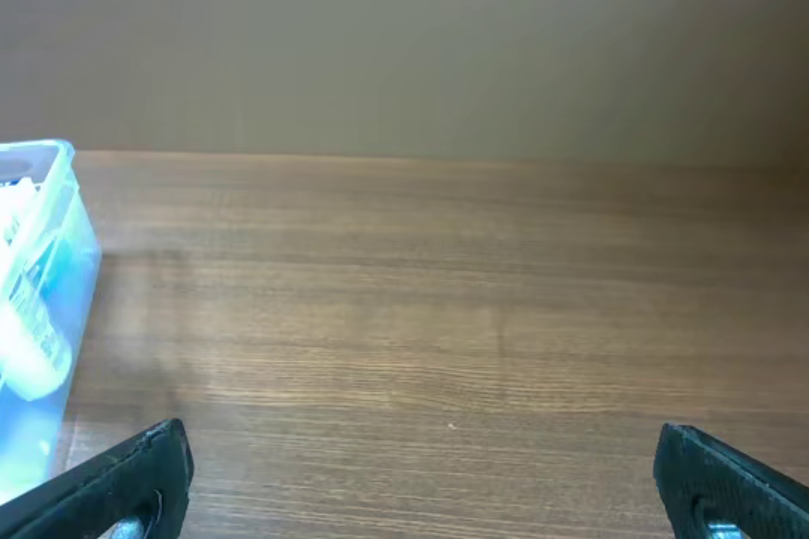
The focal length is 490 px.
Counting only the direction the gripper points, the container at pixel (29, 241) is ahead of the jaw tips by 6.9 inches.
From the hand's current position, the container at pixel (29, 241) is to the left.
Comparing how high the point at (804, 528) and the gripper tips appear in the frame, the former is lower.
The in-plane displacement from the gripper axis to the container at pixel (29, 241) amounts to 8.9 inches left and 1.0 inches down.
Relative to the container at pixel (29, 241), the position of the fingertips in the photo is lower.
